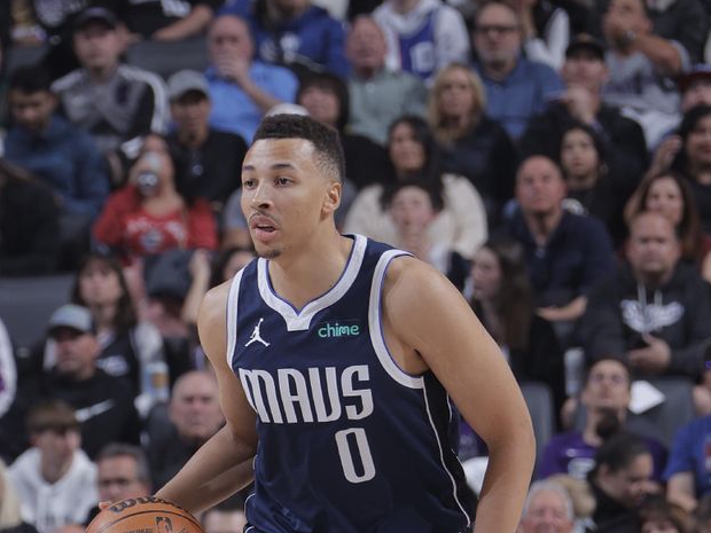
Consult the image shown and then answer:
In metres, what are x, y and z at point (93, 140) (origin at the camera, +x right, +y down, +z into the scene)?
(-1.51, -0.72, 20.65)

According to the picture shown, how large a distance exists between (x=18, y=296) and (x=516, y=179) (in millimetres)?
2742

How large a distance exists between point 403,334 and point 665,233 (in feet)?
30.9

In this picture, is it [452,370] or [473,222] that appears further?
[473,222]

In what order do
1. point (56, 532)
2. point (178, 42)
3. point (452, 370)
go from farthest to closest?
point (178, 42) > point (56, 532) > point (452, 370)

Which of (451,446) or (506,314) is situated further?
(506,314)

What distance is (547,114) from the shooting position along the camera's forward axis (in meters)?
19.9

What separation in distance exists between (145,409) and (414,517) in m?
9.30

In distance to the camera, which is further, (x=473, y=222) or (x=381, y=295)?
(x=473, y=222)

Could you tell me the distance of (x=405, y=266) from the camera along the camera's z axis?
8133 millimetres

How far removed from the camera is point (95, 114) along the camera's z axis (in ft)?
69.6

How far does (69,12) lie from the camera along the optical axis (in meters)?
23.0

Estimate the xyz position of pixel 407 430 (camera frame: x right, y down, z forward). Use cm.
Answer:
(12, 37, 818)

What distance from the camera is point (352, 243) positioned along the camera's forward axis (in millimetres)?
8383

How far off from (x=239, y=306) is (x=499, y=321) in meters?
8.58

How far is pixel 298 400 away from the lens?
819cm

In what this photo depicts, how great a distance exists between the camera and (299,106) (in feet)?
65.7

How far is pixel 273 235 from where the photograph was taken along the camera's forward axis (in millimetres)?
8040

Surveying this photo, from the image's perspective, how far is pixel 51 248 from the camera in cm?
1926

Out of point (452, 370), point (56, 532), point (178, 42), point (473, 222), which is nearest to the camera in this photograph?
point (452, 370)

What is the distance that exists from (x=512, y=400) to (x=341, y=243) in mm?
674

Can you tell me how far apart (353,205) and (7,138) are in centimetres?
259

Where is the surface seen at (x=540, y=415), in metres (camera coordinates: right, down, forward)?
(0.84, 0.68, 16.34)
